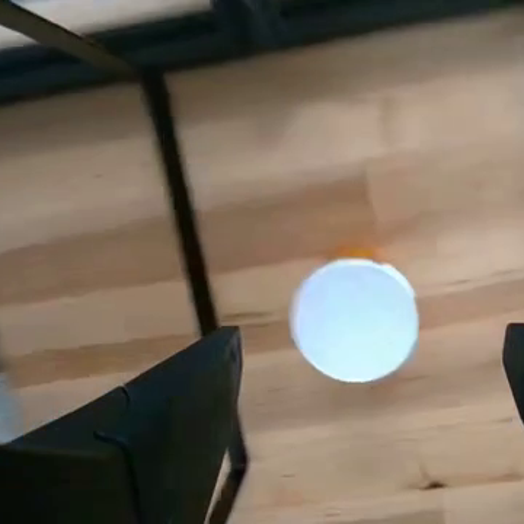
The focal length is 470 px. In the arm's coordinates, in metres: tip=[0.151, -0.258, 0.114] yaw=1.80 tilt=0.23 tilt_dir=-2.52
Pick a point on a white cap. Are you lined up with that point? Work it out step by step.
White cap: pixel (352, 307)
Going straight down, the gripper lands at: (377, 290)
Gap right in the picture ≈ -0.009 m
Gap up in the picture ≈ -0.007 m
Picture right, in the arm's axes = (cos(yaw), sin(yaw)) = (cos(1.80), sin(1.80)) = (-0.227, 0.974)
Picture up, in the arm's axes = (-sin(yaw), cos(yaw)) = (-0.974, -0.227)
Move = gap right × picture right + gap up × picture up = -0.009 × (-0.227, 0.974) + (-0.007) × (-0.974, -0.227) = (0.009, -0.007) m
Goal = tip + move = (0.151, -0.258) + (0.009, -0.007) = (0.160, -0.265) m
Distance to move = √(0.009² + (-0.007)²) = 0.011 m
Lined up (within 0.02 m)? 0.011 < 0.02, so yes
